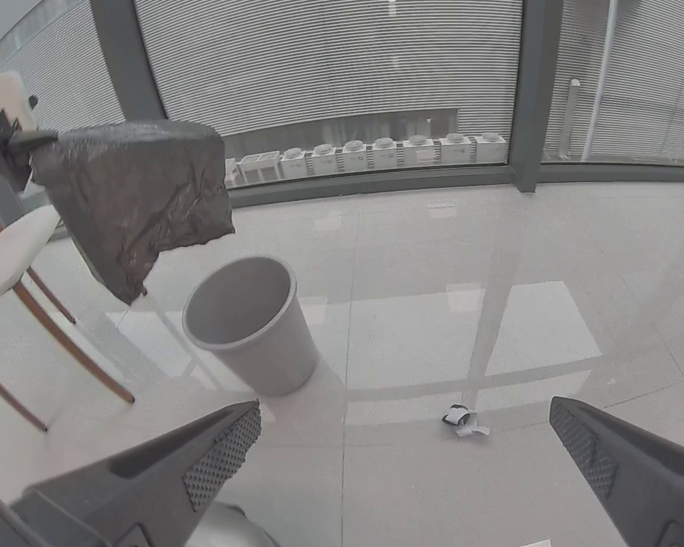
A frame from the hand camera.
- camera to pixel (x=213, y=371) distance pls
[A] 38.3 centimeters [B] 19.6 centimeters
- A
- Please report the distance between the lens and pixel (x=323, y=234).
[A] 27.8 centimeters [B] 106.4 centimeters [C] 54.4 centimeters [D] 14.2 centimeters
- C
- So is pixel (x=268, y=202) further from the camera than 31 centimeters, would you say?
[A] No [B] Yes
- B
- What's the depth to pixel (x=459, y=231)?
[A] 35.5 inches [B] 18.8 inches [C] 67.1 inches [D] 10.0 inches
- B
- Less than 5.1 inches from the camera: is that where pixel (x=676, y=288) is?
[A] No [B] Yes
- A
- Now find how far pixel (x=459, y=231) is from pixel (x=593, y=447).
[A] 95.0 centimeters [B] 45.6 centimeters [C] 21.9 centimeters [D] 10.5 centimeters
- B
